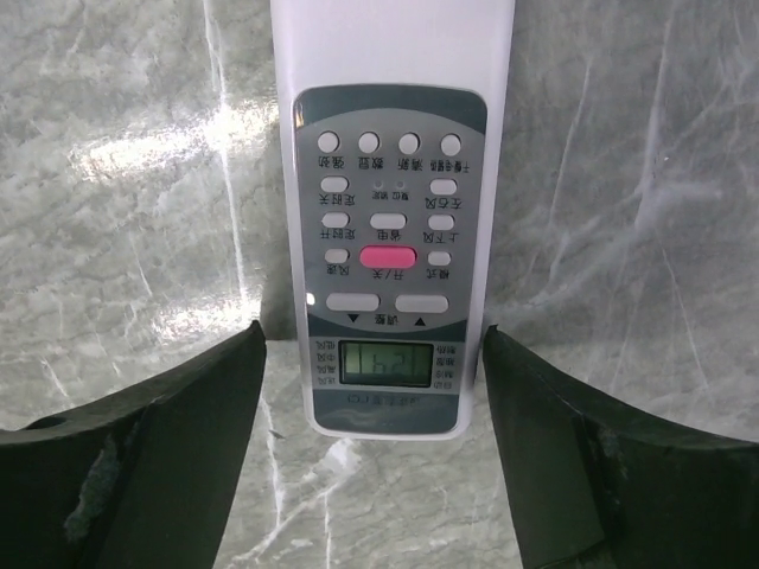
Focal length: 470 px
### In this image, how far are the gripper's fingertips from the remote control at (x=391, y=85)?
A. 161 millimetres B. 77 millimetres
B

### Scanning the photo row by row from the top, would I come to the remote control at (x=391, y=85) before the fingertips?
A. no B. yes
B

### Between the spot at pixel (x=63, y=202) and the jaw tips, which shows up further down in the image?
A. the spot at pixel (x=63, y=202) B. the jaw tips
B

